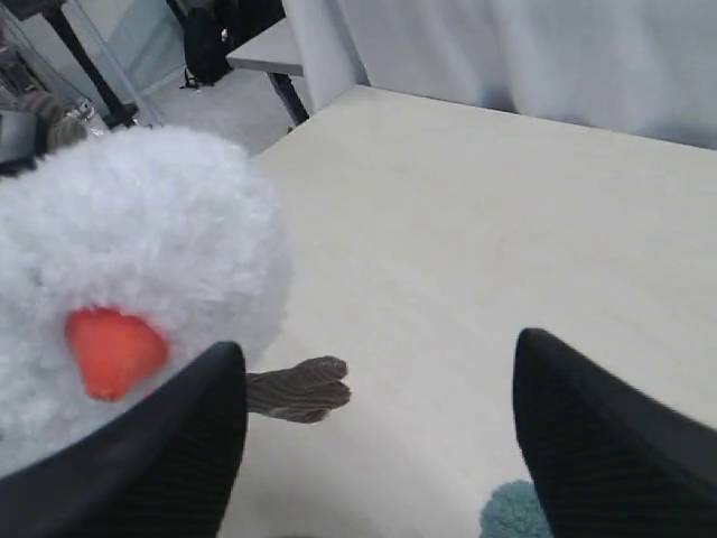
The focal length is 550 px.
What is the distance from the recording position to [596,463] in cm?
8.1

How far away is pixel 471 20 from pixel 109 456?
562 millimetres

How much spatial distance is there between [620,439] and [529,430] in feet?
0.117

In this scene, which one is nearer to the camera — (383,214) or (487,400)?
(487,400)

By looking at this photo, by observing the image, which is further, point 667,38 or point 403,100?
point 403,100

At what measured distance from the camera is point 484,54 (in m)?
0.570

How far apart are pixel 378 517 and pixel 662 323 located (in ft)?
0.667

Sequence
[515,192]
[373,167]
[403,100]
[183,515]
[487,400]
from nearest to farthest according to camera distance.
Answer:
1. [183,515]
2. [487,400]
3. [515,192]
4. [373,167]
5. [403,100]

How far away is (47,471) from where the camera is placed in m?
0.068

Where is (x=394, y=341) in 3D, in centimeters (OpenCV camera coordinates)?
(2.8, 7.0, 40.7)

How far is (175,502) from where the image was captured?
8.0 cm

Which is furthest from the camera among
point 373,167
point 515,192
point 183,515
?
point 373,167

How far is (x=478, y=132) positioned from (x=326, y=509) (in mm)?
401

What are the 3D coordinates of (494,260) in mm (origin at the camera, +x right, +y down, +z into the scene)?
(107, 11, 431)

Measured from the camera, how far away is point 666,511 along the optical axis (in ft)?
0.204

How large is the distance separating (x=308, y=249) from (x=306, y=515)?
26.3 centimetres

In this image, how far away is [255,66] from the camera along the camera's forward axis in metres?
1.163

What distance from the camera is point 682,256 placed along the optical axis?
366mm

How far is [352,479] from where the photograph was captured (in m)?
0.336

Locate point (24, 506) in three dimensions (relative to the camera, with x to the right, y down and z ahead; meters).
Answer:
(-0.035, 0.027, 0.058)

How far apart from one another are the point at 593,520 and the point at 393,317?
344mm

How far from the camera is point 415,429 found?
0.344m

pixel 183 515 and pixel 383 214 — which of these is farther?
pixel 383 214
